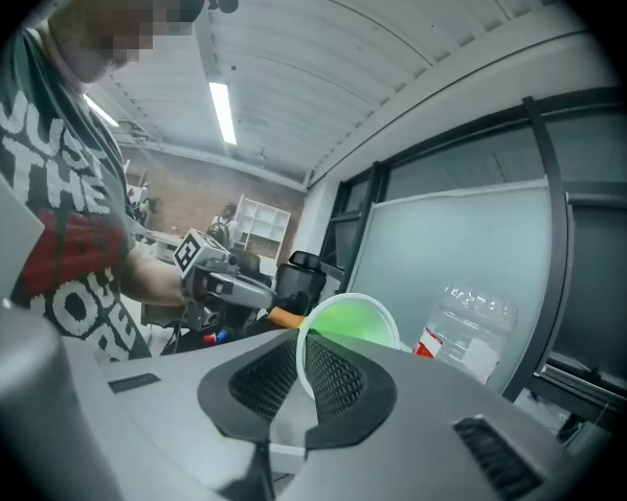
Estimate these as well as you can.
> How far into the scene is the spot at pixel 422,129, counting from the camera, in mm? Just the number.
1115
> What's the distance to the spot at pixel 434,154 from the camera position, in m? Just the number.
1.216
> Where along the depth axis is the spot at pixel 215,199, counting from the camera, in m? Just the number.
2.934
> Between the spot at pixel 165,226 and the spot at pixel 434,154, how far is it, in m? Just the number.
4.556
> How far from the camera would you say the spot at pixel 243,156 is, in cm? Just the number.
290.5
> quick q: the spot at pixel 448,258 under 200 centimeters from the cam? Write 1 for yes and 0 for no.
1
